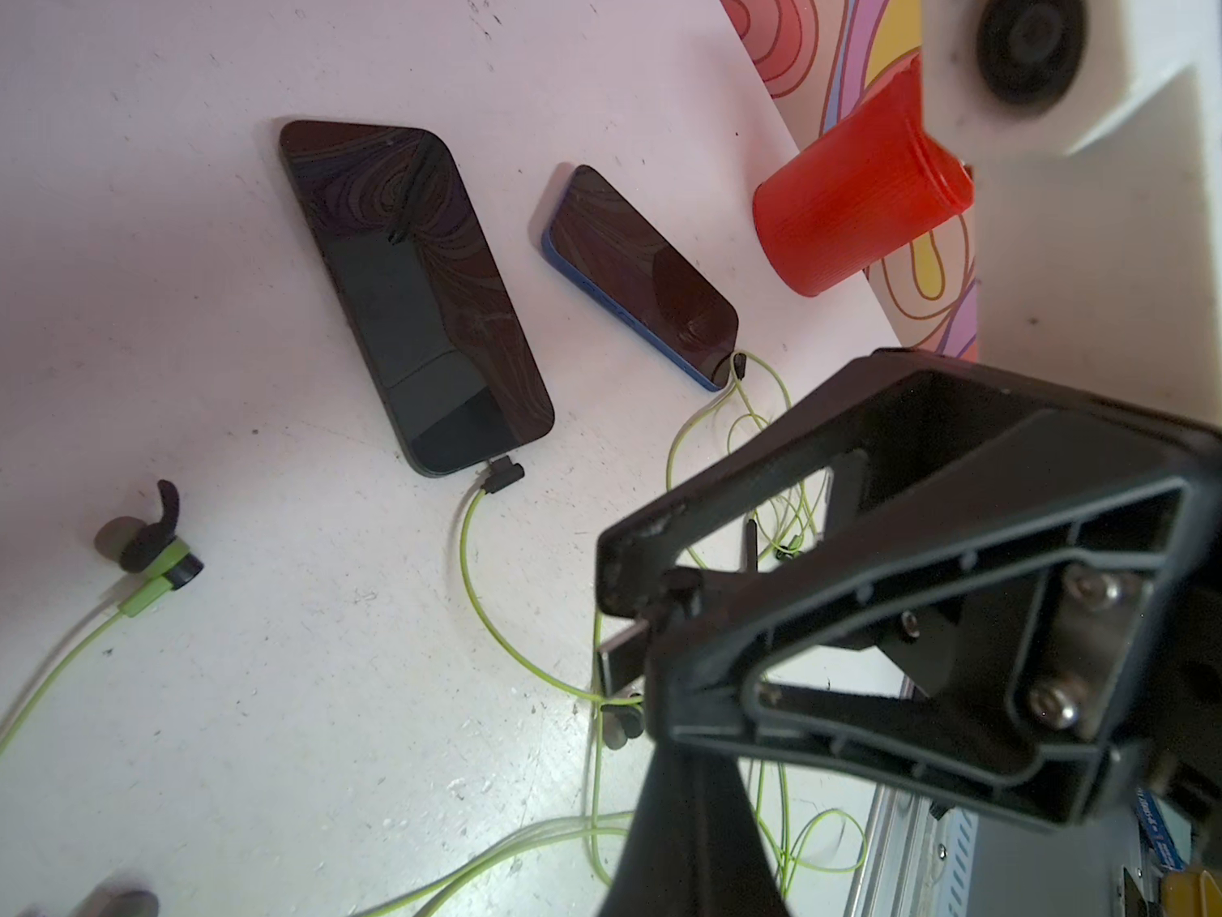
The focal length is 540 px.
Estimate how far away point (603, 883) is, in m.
0.231
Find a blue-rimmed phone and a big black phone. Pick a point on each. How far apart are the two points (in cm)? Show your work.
Blue-rimmed phone: pixel (638, 276), depth ≈ 33.3 cm
Big black phone: pixel (415, 293), depth ≈ 23.9 cm
Offset across the image ≈ 9.5 cm
Depth offset = 33.3 - 23.9 = 9.4 cm
Straight-line distance = √(offset across the image² + depth offset²) = √(9.5² + 9.4²) = 13.4 cm
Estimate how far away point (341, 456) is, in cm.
20.7
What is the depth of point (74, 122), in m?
0.180
